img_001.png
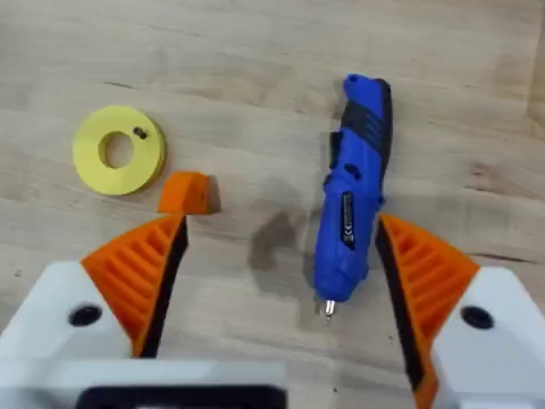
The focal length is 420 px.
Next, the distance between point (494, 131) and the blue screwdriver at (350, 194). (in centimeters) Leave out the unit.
15.8
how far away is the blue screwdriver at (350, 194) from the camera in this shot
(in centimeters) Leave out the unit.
35.9
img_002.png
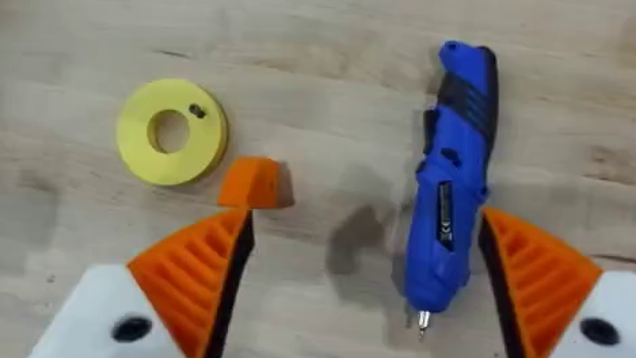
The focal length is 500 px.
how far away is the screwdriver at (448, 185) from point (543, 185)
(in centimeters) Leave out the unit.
8.9
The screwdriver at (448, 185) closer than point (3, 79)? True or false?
true
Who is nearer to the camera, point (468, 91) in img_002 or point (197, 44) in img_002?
point (468, 91) in img_002
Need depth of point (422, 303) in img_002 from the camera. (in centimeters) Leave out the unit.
35.3
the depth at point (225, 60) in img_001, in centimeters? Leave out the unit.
41.7
